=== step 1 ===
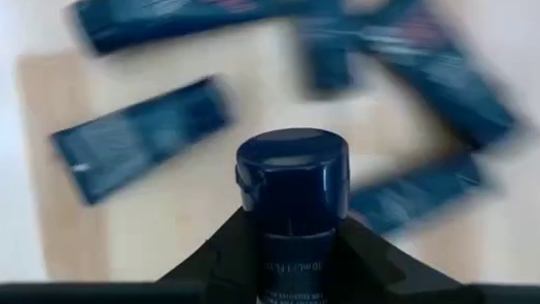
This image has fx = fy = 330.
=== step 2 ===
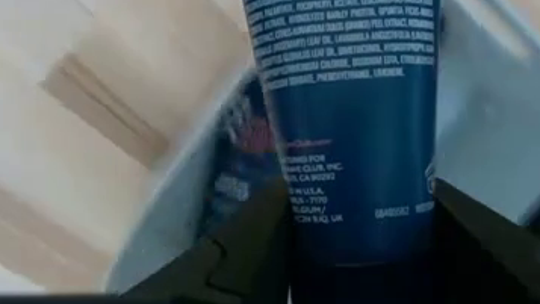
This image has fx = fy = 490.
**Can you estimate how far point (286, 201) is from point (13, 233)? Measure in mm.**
226 mm

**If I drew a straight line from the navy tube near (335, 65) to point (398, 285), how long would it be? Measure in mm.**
38 mm

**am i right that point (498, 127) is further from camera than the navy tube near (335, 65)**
yes

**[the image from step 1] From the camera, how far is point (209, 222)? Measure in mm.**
193 mm

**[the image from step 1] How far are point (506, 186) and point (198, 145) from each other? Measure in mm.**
179 mm

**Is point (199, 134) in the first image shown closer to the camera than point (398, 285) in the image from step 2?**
no

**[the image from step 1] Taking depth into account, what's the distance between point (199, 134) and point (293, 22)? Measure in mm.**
80 mm

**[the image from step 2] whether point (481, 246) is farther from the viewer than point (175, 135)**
no

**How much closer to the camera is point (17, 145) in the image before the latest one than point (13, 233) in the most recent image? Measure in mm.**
84 mm

